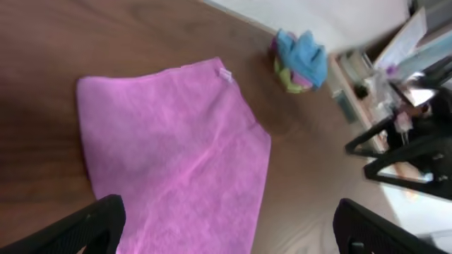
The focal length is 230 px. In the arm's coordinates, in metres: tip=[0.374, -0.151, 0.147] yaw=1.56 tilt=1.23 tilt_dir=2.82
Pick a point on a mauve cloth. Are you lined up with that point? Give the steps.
Mauve cloth: pixel (176, 140)
Where the gripper would land if it went straight down: (100, 252)
Gap right in the picture ≈ 0.045 m
Gap up in the picture ≈ 0.127 m
Picture right, in the arm's axes = (cos(yaw), sin(yaw)) = (cos(1.56), sin(1.56)) = (0.011, 1.000)
Picture up, in the arm's axes = (-sin(yaw), cos(yaw)) = (-1.000, 0.011)
Move = gap right * picture right + gap up * picture up = 0.045 * (0.011, 1.000) + 0.127 * (-1.000, 0.011) = (-0.127, 0.046) m
Target = tip + move = (0.374, -0.151) + (-0.127, 0.046) = (0.247, -0.105) m
Distance to move = sqrt((-0.127)^2 + 0.046^2) = 0.135 m
Lined up (within 0.02 m)? 0.135 >= 0.02, so no
